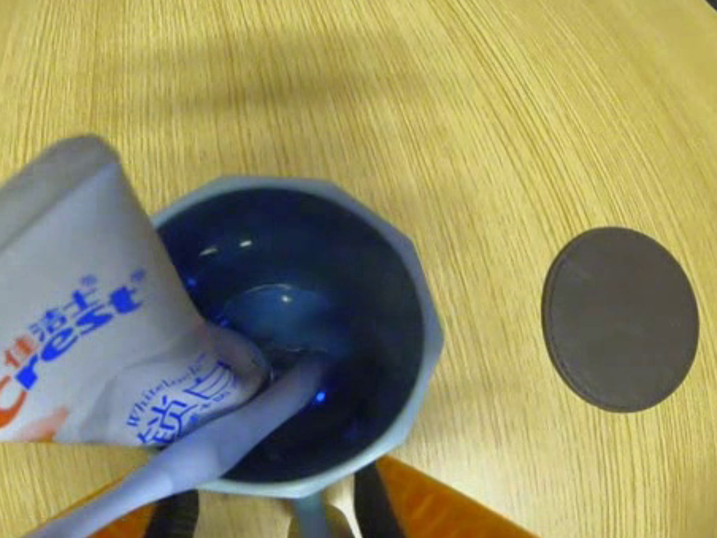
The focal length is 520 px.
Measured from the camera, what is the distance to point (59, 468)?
7.18 inches

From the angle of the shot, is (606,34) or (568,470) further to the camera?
(606,34)

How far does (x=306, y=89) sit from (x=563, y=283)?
177 mm

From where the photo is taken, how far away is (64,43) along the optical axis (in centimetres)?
26.3

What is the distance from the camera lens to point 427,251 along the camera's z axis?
23.3 cm

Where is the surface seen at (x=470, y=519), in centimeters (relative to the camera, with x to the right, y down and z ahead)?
(2.7, 6.3, 10.0)

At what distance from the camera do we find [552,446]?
21.0 cm

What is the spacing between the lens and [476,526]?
96 mm

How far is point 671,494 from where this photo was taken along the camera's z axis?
0.677 ft

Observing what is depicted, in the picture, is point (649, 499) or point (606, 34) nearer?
point (649, 499)

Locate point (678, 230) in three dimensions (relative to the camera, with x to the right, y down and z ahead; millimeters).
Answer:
(189, -24, 254)

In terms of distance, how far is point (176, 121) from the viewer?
0.246m

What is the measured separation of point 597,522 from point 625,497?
0.81 inches

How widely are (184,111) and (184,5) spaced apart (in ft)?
0.360

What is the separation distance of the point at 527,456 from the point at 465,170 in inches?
6.23

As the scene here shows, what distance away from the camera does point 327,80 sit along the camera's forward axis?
0.869 feet

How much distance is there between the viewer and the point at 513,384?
21.7cm

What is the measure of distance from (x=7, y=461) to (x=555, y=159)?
32.9 centimetres

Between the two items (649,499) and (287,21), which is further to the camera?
(287,21)

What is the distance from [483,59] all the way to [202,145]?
176 millimetres

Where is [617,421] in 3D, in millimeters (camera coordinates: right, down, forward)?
(130, 83, 216)
